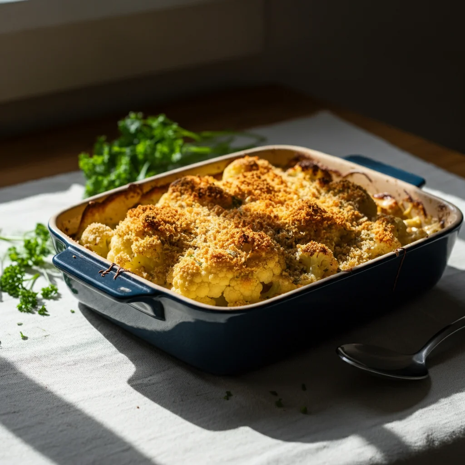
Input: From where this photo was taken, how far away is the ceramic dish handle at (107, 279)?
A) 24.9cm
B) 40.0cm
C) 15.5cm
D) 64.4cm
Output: D
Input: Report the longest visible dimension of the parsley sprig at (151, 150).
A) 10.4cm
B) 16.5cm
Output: B
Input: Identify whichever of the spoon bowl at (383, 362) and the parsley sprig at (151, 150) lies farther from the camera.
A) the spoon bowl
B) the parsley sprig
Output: B
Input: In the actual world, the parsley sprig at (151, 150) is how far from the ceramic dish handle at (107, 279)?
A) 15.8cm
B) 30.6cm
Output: B
